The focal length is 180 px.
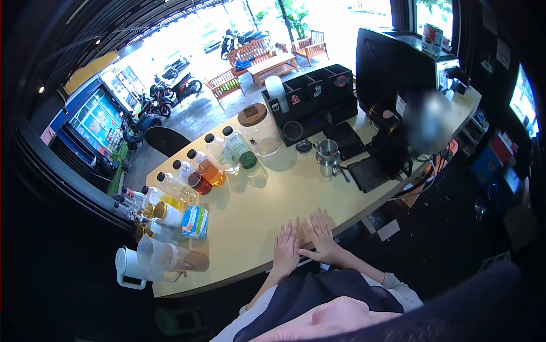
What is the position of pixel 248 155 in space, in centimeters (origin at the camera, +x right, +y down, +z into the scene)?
(-12.4, -9.5, 78.0)

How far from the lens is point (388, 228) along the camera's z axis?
1.00m

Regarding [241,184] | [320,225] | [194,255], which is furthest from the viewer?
[241,184]

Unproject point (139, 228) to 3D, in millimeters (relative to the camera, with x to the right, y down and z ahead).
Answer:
(-622, 235, 589)

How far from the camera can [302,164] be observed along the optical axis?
738 mm

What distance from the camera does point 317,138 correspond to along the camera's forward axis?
2.532 ft

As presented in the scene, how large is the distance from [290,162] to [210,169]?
0.35m

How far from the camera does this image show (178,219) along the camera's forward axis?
66.3 centimetres

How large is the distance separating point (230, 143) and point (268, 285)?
1.844 ft

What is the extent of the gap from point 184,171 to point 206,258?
0.40 m

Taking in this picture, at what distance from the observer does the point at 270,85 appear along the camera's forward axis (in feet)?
2.06

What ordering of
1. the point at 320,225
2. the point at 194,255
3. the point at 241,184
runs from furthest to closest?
the point at 241,184
the point at 194,255
the point at 320,225

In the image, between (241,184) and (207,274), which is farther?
(241,184)

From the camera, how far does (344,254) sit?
0.42 meters

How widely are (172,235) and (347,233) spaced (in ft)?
3.80

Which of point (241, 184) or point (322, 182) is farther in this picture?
point (241, 184)

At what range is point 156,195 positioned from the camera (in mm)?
681

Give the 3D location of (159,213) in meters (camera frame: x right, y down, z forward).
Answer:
(-0.488, 0.156, 0.600)

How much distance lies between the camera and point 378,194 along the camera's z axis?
58.3 cm

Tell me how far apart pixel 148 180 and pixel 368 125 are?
140.2cm

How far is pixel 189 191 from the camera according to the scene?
79.4 cm

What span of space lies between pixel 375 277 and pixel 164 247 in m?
0.65
